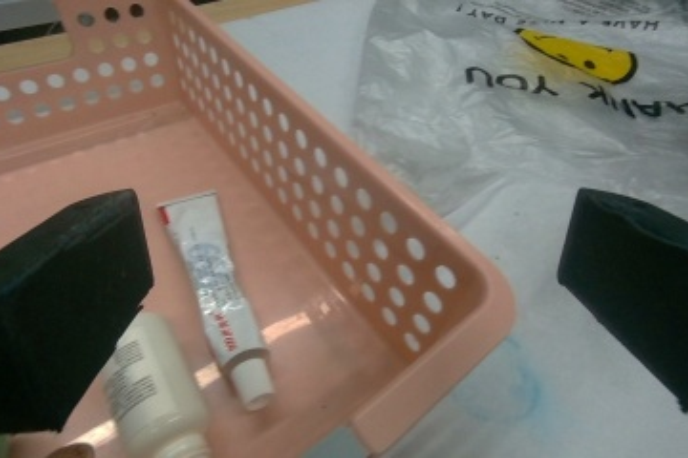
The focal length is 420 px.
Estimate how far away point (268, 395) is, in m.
0.167
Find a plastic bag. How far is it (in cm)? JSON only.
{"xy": [589, 105], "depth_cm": 34.4}
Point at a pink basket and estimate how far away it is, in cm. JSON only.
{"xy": [379, 249], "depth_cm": 17.0}
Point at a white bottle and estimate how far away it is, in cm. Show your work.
Position in the image: (153, 392)
Endpoints: (107, 395), (194, 381)
Size in the image = √((194 − 107)² + (395 − 381)²) = 88 px
Real size ≈ 3.1 cm
Depth = focal length × real size / size in the image = 420 × 3.1 / 88 = 14.8 cm
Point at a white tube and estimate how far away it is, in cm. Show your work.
Position in the image: (216, 294)
Endpoints: (198, 310), (244, 295)
Size in the image = √((244 − 198)² + (310 − 295)²) = 48 px
Real size ≈ 2.1 cm
Depth = focal length × real size / size in the image = 420 × 2.1 / 48 = 18.4 cm
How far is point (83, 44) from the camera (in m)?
0.255
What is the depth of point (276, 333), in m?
0.197
